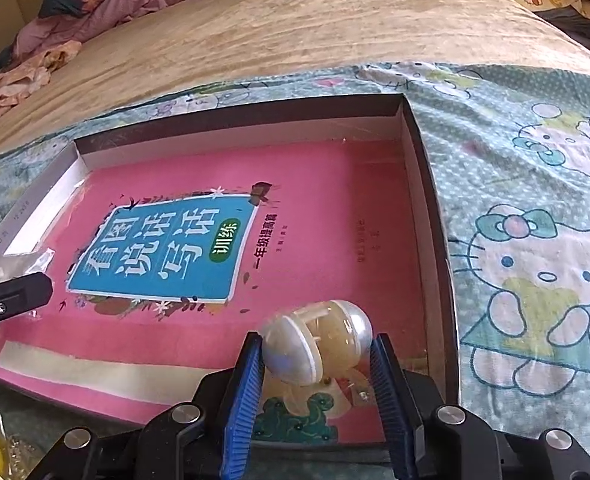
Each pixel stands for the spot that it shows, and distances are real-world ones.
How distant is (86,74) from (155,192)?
0.628 metres

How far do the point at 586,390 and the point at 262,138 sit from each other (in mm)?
266

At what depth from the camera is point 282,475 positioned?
12.7 cm

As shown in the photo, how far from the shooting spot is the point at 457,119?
0.267 meters

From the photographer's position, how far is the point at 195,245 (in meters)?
0.212

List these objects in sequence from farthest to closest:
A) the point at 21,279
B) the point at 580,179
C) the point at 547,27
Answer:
the point at 547,27, the point at 580,179, the point at 21,279

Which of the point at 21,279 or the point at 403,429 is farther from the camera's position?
the point at 21,279

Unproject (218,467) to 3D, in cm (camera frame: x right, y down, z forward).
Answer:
(-1.6, 4.6, 6.4)

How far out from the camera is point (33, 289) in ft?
0.530

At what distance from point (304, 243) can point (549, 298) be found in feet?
0.437

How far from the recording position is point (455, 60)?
0.374 metres

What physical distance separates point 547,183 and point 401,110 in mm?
115

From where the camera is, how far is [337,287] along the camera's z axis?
178 mm

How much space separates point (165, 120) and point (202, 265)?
5.97 inches

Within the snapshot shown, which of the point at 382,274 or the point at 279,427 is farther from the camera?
the point at 382,274

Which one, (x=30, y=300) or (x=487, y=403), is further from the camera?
(x=30, y=300)

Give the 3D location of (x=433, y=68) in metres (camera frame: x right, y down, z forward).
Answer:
(0.144, -0.183, 0.342)

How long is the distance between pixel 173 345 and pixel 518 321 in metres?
0.165

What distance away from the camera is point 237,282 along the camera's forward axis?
189 millimetres

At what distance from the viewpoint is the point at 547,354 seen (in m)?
0.130

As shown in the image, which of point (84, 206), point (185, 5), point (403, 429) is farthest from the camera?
point (185, 5)

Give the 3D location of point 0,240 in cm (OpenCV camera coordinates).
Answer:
(-23.3, -0.2, 22.2)

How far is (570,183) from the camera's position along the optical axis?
195 mm
